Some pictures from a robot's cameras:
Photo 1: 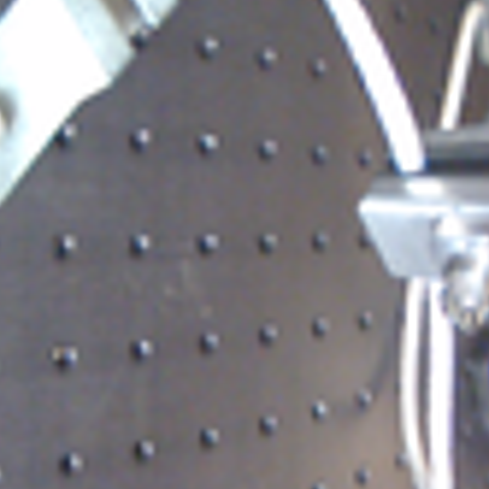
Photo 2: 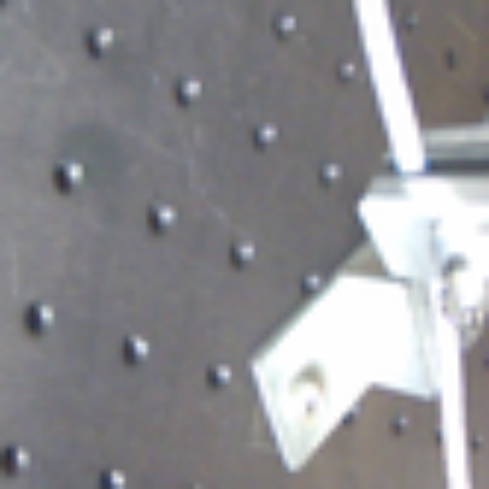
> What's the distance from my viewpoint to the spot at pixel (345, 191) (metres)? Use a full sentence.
The camera's distance to the spot at pixel (345, 191) comes out to 0.18m.
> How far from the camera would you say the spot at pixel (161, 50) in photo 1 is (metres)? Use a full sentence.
The camera is separated from the spot at pixel (161, 50) in photo 1 by 0.20m.
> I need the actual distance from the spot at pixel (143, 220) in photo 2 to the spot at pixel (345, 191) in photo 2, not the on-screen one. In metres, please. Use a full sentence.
The real-world distance between the spot at pixel (143, 220) in photo 2 and the spot at pixel (345, 191) in photo 2 is approximately 0.07m.
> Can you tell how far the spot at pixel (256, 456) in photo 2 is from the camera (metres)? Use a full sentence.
Relative to the camera, the spot at pixel (256, 456) in photo 2 sits at a depth of 0.17m.
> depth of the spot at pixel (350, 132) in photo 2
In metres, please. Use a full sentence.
Measured from the camera, the spot at pixel (350, 132) in photo 2 is 0.19m away.
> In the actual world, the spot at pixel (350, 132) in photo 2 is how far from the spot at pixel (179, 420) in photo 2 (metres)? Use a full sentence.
Between the spot at pixel (350, 132) in photo 2 and the spot at pixel (179, 420) in photo 2, the distance is 0.08m.
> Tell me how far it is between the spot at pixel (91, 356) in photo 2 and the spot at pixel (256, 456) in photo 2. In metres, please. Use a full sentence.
The 3D distance between the spot at pixel (91, 356) in photo 2 and the spot at pixel (256, 456) in photo 2 comes to 0.05m.
